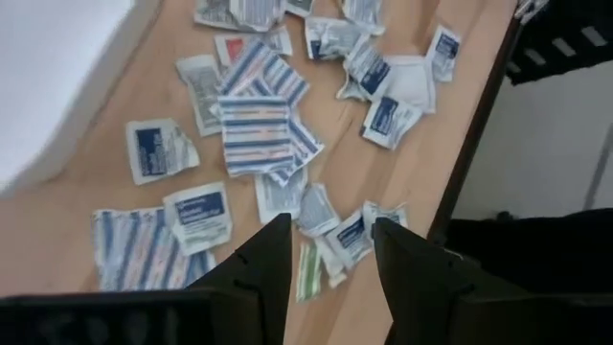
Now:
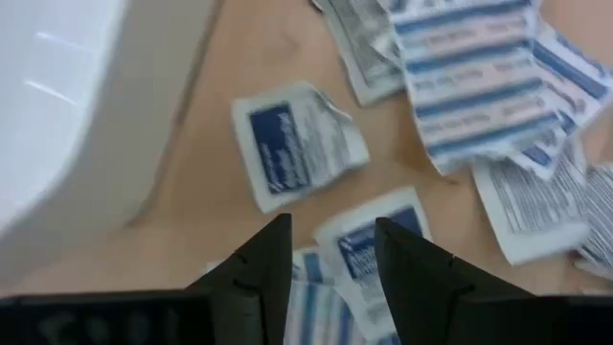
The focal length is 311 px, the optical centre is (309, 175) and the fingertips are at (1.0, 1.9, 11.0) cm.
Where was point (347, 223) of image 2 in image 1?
[184, 195]
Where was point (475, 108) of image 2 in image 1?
[256, 148]
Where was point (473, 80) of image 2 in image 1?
[256, 135]
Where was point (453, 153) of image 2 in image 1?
[240, 168]
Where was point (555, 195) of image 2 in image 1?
[288, 194]
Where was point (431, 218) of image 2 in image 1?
[230, 199]
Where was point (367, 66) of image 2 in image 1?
[206, 117]
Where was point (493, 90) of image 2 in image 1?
[266, 141]
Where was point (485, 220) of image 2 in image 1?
[256, 203]
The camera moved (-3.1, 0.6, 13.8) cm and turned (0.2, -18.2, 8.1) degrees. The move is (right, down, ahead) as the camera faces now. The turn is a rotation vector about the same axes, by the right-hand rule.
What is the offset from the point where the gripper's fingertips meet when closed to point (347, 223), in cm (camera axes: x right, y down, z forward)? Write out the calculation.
Match in image 1: (184, 195)
Lens distortion: small
With the camera's turn undone = (184, 195) rotated by (-0.2, 18.2, -8.1) degrees = (292, 204)
Disparity in x = 292 − 347 = -55 px
Pixels from centre = 292 − 309 = -17 px
Depth = (focal length × move right − pixels from centre × move ahead) ÷ disparity = (311 × (-3.1) − (-17) × 13.8) ÷ (-55) = (-964.1 − (-234.6)) ÷ (-55) = -729.5 ÷ (-55) = 13.3 cm
Right of the camera = (x − centre x) × depth ÷ focal length = (347 − 309) × 13.3 ÷ 311 = 1.6 cm
Down from the camera = (y − centre y) × depth ÷ focal length = (223 − 175) × 13.3 ÷ 311 = 2.1 cm
From the fingertips = (right, down, depth) − fingertips = (1.6, 2.1, 13.3) − (1.0, 1.9, 11.0) = (0.6, 0.2, 2.3) cm
Between the fingers? no
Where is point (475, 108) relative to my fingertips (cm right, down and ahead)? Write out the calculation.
Match in image 1: (256, 148)
Lens distortion: small
With the camera's turn undone = (256, 148) rotated by (-0.2, 18.2, -8.1) degrees = (352, 150)
Disparity in x = 352 − 475 = -123 px
Pixels from centre = 352 − 309 = 43 px
Depth = (focal length × move right − pixels from centre × move ahead) ÷ disparity = (311 × (-3.1) − 43 × 13.8) ÷ (-123) = (-964.1 − 593.4) ÷ (-123) = -1557.5 ÷ (-123) = 12.7 cm
Right of the camera = (x − centre x) × depth ÷ focal length = (475 − 309) × 12.7 ÷ 311 = 6.8 cm
Down from the camera = (y − centre y) × depth ÷ focal length = (108 − 175) × 12.7 ÷ 311 = -2.7 cm
From the fingertips = (right, down, depth) − fingertips = (6.8, -2.7, 12.7) − (1.0, 1.9, 11.0) = (5.8, -4.6, 1.7) cm
Between the fingers? no
